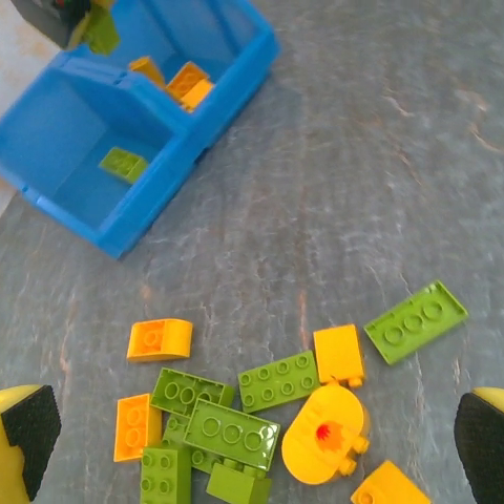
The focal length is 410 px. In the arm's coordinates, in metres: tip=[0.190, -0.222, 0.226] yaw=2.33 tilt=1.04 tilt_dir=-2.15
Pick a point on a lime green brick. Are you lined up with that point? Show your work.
Lime green brick: pixel (165, 466)
Going straight down, the gripper lands at: (385, 465)
Gap right in the picture ≈ -0.150 m
Gap up in the picture ≈ 0.003 m
Picture right, in the arm's axes = (cos(yaw), sin(yaw)) = (cos(2.33), sin(2.33)) = (-0.688, 0.725)
Picture up, in the arm's axes = (-sin(yaw), cos(yaw)) = (-0.725, -0.688)
Move = gap right · picture right + gap up · picture up = -0.150 · (-0.688, 0.725) + 0.003 · (-0.725, -0.688) = (0.101, -0.111) m
Target = tip + move = (0.190, -0.222) + (0.101, -0.111) = (0.291, -0.333) m
Distance to move = √(0.101² + (-0.111)²) = 0.150 m
Lined up (within 0.02 m)? 0.150 ≥ 0.02, so no
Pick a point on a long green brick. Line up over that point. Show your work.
Long green brick: pixel (431, 312)
Going straight down, the gripper lands at: (385, 465)
Gap right in the picture ≈ 0.046 m
Gap up in the picture ≈ 0.095 m
Picture right, in the arm's axes = (cos(yaw), sin(yaw)) = (cos(2.33), sin(2.33)) = (-0.688, 0.725)
Picture up, in the arm's axes = (-sin(yaw), cos(yaw)) = (-0.725, -0.688)
Move = gap right · picture right + gap up · picture up = 0.046 · (-0.688, 0.725) + 0.095 · (-0.725, -0.688) = (-0.101, -0.032) m
Target = tip + move = (0.190, -0.222) + (-0.101, -0.032) = (0.089, -0.254) m
Distance to move = √((-0.101)² + (-0.032)²) = 0.106 m
Already lined up (within 0.02 m)? 0.106 ≥ 0.02, so no
